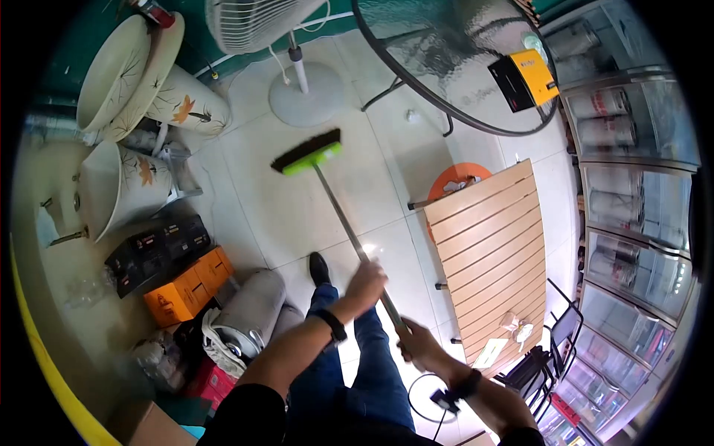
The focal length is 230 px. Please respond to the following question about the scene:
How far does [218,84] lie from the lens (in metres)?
0.891

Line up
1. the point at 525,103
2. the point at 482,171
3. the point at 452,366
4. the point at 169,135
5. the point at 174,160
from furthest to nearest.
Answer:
the point at 482,171, the point at 174,160, the point at 169,135, the point at 525,103, the point at 452,366

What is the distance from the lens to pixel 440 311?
49.77 inches

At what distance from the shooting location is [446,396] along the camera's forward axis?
12.52 inches

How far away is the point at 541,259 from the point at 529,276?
4.66 inches

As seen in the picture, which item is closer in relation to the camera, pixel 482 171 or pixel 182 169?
pixel 182 169

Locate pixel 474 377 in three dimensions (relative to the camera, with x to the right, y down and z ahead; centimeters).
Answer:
(20.9, 27.5, 30.5)

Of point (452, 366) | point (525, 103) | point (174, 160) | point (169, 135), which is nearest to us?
point (452, 366)

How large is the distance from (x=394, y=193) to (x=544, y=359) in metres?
1.514

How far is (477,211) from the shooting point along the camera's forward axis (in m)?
0.771

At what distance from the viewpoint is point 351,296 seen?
459mm

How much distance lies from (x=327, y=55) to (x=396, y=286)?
1324mm

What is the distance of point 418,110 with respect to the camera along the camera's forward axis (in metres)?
1.069

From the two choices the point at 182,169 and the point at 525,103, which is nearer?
the point at 525,103

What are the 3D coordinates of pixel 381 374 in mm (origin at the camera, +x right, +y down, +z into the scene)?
(72, 453, 583)

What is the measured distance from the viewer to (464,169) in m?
1.153

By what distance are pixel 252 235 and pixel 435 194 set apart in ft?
3.179

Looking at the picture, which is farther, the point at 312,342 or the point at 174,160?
the point at 174,160

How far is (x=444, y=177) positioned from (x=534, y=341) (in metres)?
1.172

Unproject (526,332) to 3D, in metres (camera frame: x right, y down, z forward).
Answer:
(0.905, 0.578, 0.877)

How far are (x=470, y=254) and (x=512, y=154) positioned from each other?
0.907 metres

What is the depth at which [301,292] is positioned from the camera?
112.0 centimetres

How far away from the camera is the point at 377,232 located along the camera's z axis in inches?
46.47
